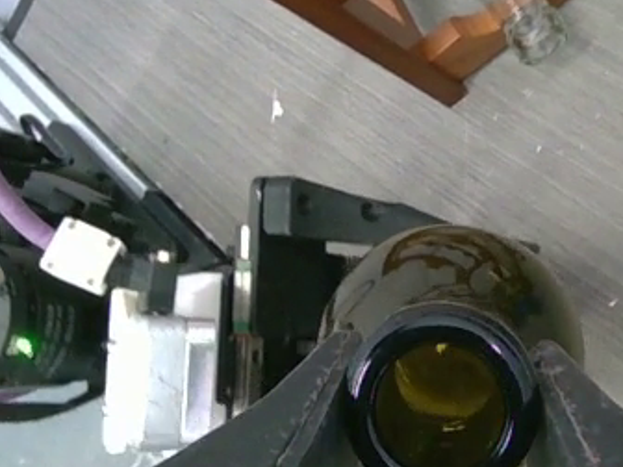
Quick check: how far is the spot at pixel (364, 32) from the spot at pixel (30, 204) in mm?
178 mm

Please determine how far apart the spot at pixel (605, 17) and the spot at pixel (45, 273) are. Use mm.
302 mm

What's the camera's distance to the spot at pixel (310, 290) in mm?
330 mm

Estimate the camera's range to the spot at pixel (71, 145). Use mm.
683 mm

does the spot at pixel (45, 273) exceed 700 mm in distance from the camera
no

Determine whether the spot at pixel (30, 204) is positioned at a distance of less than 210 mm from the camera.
no

